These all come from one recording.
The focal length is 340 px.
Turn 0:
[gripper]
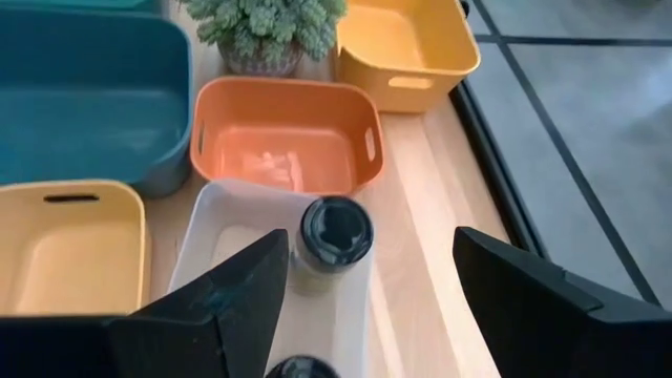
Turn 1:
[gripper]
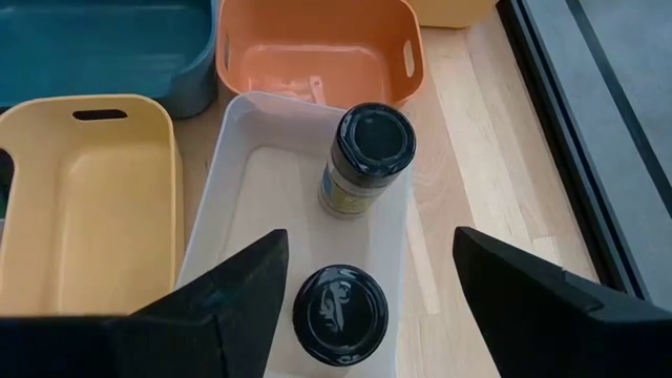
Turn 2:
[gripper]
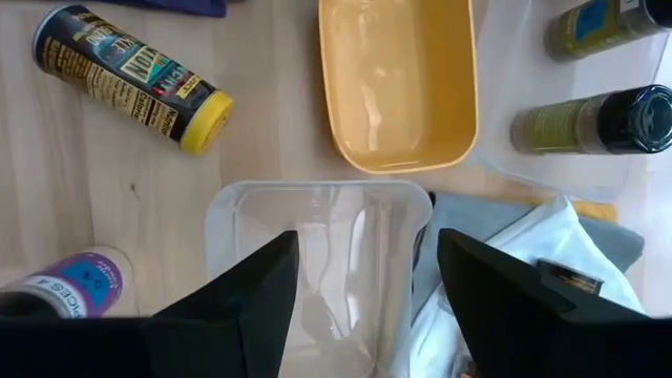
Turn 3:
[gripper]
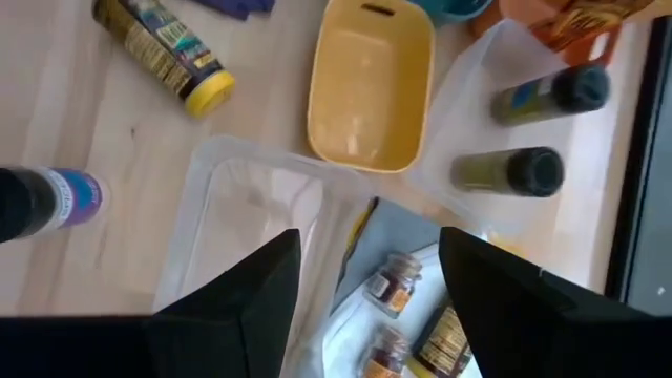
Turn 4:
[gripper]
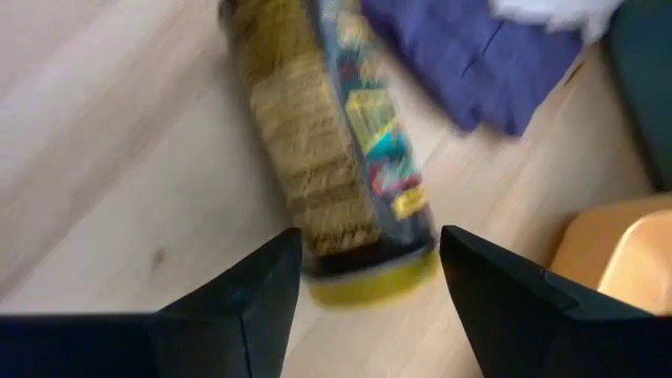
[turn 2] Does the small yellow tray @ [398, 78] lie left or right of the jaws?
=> right
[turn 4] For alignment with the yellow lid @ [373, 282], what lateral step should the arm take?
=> right: 0.001 meters
